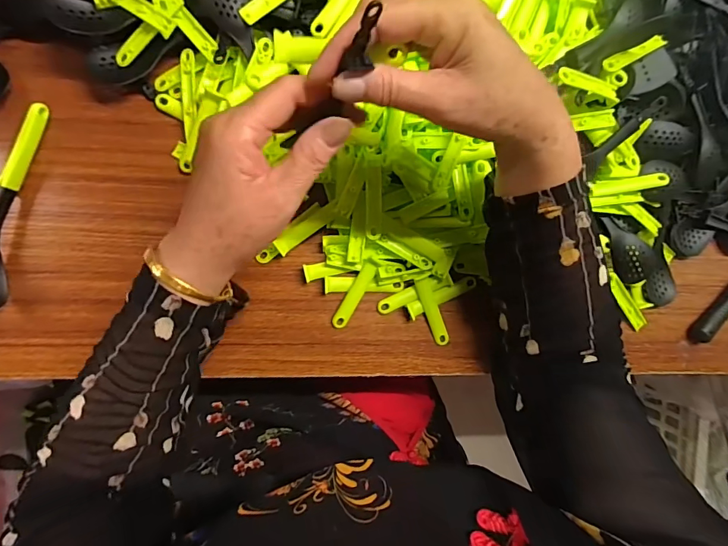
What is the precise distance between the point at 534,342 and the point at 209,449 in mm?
361

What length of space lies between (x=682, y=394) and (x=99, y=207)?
0.961m

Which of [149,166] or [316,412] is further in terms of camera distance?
[316,412]

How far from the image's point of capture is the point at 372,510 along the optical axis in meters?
0.306

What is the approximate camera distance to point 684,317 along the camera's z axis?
0.438 m

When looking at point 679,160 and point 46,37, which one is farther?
point 679,160

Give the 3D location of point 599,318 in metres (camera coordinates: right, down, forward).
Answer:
(0.179, 0.035, 0.315)

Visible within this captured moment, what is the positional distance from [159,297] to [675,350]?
0.499m

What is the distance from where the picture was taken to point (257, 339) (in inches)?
15.59

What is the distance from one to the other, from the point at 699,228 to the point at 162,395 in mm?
531

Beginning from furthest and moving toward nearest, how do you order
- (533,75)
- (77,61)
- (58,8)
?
1. (77,61)
2. (58,8)
3. (533,75)

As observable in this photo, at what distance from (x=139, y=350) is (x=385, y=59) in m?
0.238

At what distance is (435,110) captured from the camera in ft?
0.791

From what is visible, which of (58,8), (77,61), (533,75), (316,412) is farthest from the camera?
(316,412)

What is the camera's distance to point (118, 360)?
28.3cm

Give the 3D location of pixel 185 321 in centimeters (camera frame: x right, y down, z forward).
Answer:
(-11.6, 3.2, 28.0)

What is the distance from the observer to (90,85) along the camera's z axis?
1.243 ft

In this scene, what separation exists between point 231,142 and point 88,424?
0.210 meters

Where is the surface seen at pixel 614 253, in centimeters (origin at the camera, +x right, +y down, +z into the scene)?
(25.2, -1.9, 41.5)

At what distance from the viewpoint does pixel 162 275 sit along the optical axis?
0.887 feet

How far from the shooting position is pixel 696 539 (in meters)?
0.223

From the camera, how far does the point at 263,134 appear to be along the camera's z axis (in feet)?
0.813

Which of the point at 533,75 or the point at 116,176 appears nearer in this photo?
the point at 533,75
